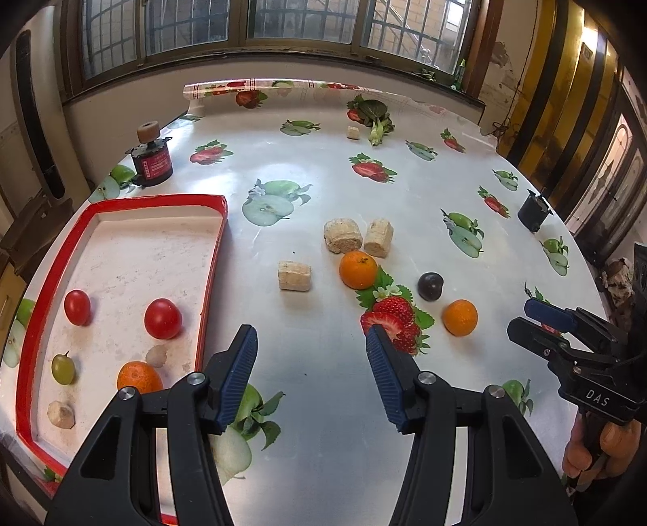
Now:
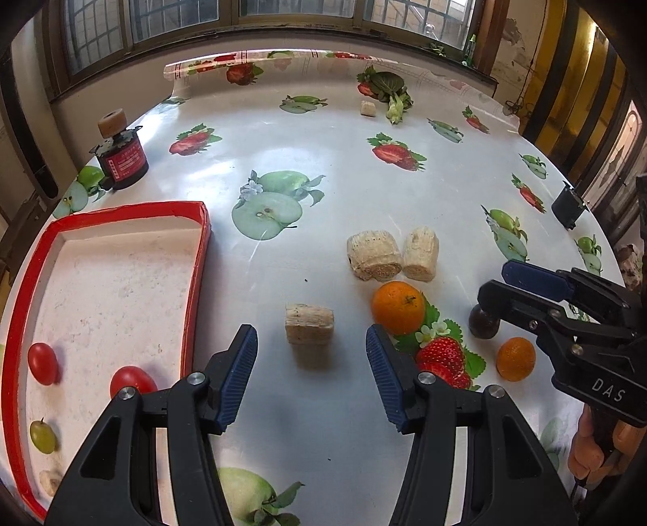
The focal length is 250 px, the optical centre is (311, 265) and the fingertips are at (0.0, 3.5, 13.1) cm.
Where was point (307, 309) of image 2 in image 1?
[293, 264]
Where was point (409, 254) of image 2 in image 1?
[368, 236]
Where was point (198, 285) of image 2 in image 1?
[218, 250]
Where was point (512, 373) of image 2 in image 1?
[459, 329]
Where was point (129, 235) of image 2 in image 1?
[161, 219]
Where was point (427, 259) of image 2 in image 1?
[381, 239]
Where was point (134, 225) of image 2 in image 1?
[166, 211]
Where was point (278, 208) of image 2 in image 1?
[276, 205]
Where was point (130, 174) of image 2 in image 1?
[159, 175]
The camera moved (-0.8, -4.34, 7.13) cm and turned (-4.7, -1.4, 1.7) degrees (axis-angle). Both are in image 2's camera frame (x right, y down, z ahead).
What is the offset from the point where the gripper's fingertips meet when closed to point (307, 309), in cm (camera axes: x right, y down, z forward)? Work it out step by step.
In image 1: (293, 264)
Lens distortion: small
Corrected for the turn = (293, 264) rotated by (4.7, 1.4, -1.7) degrees = (299, 244)
Parallax in y = 244 - 309 = -65 px
Pixels from centre = 244 - 265 = -21 px
Depth = (focal length * move down - pixels from centre * move ahead) / parallax = (250 * (-4.34) - (-21) * 7.13) / (-65) = (-1085 - (-149.73)) / (-65) = -935.27 / (-65) = 14.4 cm
Right of the camera = (x - centre x) * depth / focal length = (307 - 311) * 14.4 / 250 = -0.2 cm
Down from the camera = (y - centre y) * depth / focal length = (309 - 265) * 14.4 / 250 = 2.5 cm
Offset = (right, down, depth) - fingertips = (-0.2, 2.5, 14.4) - (0.0, 3.5, 13.1) = (-0.2, -1.0, 1.3) cm
If I closed now, would that point be between the fingertips? maybe
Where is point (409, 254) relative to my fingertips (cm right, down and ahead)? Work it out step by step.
In image 1: (368, 236)
Lens distortion: small
Corrected for the turn = (368, 236) rotated by (4.7, 1.4, -1.7) degrees = (374, 213)
Parallax in y = 213 - 254 = -41 px
Pixels from centre = 213 - 265 = -52 px
Depth = (focal length * move down - pixels from centre * move ahead) / parallax = (250 * (-4.34) - (-52) * 7.13) / (-41) = (-1085 - (-370.76)) / (-41) = -714.24 / (-41) = 17.4 cm
Right of the camera ≈ 7.2 cm
Down from the camera ≈ -0.8 cm
Offset = (right, down, depth) - fingertips = (7.2, -0.8, 17.4) - (0.0, 3.5, 13.1) = (7.2, -4.3, 4.3) cm
If I closed now, would that point be between the fingertips? no
